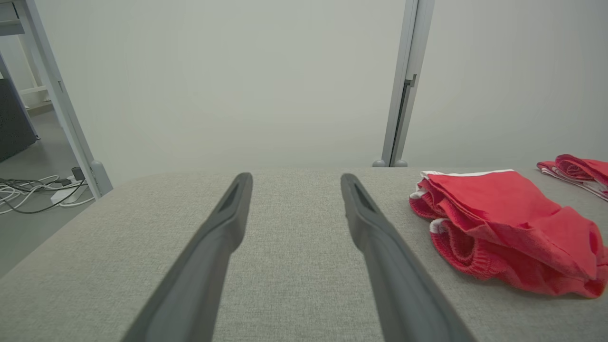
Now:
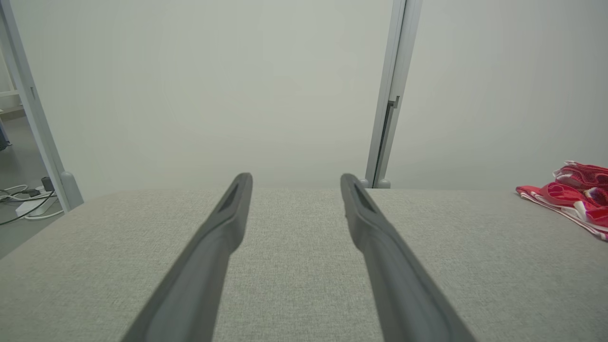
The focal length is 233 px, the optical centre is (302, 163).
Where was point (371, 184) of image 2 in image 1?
[388, 163]
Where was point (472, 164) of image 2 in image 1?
[492, 142]
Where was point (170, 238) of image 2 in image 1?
[202, 213]
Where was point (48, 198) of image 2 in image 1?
[79, 187]
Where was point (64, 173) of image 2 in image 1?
[94, 162]
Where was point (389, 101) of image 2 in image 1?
[406, 80]
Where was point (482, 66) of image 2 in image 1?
[504, 40]
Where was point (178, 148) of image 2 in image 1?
[199, 134]
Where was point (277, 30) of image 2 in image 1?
[290, 12]
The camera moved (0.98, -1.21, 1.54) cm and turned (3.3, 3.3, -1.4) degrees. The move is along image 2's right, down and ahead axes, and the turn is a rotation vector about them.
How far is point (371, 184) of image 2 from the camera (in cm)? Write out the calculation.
In image 1: (388, 163)
Lens distortion: small
Without the rotation = (388, 163) rotated by (-3.3, -3.3, 1.4) degrees = (373, 178)
Shift in y = 178 - 184 = -6 px, too small to triangulate
Estimated depth ≈ 76.4 cm
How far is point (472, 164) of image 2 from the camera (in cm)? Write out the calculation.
In image 1: (492, 142)
Lens distortion: small
Without the rotation = (492, 142) rotated by (-3.3, -3.3, 1.4) degrees = (470, 160)
Shift in y = 160 - 164 = -4 px, too small to triangulate
Estimated depth ≈ 73.4 cm
